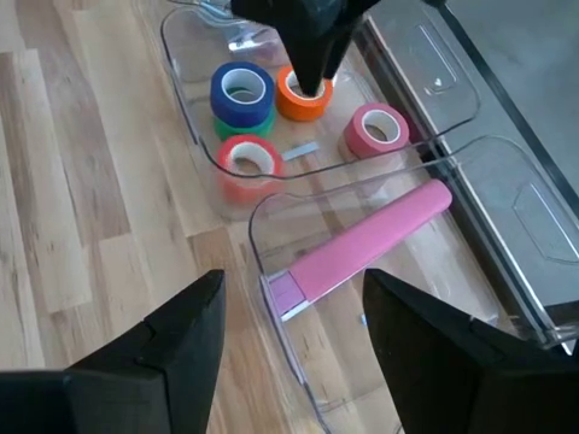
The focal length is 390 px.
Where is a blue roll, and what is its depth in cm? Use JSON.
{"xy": [240, 83], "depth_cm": 39.0}
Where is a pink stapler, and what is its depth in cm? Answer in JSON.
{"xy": [321, 270], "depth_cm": 30.3}
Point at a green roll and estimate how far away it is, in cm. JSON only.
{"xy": [224, 130], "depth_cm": 39.0}
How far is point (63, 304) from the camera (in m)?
0.319
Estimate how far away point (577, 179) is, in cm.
159.2
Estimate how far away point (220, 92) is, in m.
0.365
